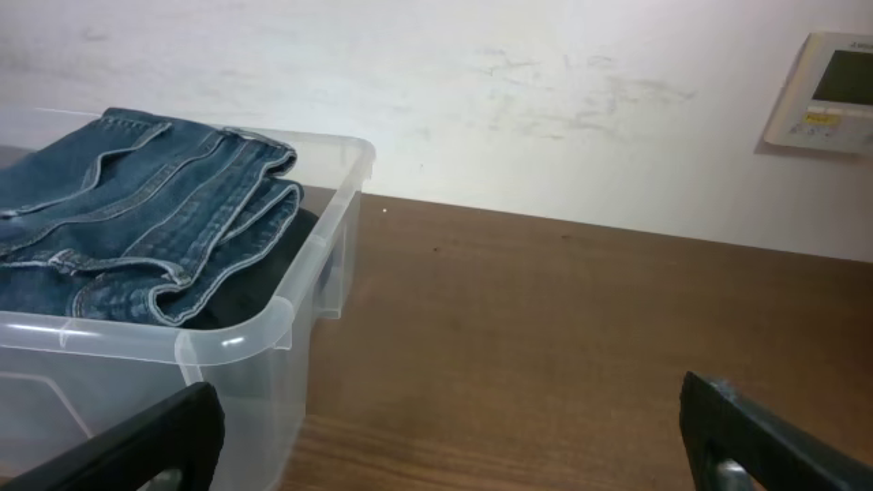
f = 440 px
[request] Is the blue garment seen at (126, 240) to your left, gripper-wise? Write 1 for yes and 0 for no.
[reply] 1
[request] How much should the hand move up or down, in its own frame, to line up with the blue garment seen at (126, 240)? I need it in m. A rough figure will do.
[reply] down by 0.03
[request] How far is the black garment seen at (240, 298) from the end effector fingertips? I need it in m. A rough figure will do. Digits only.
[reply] 0.19
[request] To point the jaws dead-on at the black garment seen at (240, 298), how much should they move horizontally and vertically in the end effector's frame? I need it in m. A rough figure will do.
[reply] left by 0.11 and down by 0.06
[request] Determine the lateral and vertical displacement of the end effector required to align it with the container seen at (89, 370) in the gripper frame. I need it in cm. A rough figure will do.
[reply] left by 14 and down by 5
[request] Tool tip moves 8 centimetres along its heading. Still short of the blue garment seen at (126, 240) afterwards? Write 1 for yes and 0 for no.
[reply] 1
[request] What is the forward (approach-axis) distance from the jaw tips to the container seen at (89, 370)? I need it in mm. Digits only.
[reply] 71
